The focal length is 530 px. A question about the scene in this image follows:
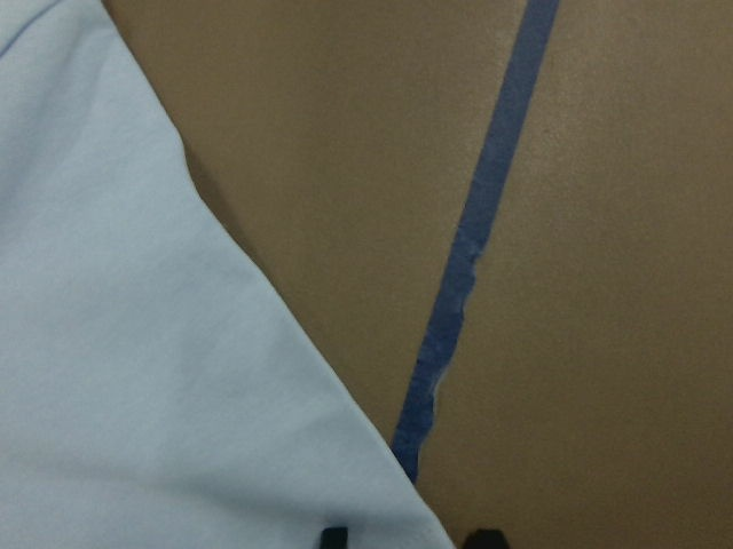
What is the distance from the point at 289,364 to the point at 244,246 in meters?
0.040

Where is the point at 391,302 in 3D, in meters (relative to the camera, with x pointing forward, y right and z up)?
(0.164, 0.007, -0.009)

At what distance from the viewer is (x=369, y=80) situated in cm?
17.5

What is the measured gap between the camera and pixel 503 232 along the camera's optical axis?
16.6 cm

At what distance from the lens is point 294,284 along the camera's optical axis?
0.166 metres

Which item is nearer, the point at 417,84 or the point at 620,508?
the point at 620,508

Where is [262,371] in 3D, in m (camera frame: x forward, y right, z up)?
(0.161, -0.032, -0.030)

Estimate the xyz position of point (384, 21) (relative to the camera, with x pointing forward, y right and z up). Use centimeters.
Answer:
(17.8, 0.5, 8.5)

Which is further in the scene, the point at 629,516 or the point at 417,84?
the point at 417,84

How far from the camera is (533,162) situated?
16.9 cm

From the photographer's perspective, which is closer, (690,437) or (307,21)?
(690,437)

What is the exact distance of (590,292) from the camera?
0.531 ft

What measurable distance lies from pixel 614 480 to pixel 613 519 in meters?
0.011

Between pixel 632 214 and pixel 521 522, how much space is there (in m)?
0.099

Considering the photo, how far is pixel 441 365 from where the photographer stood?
6.30 inches

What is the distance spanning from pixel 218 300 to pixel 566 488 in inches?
4.66

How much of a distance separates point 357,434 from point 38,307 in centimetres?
10.9

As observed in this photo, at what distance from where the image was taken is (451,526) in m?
0.153

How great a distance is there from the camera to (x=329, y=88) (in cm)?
17.5

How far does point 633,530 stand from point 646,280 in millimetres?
73

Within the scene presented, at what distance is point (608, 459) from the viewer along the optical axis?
154 millimetres
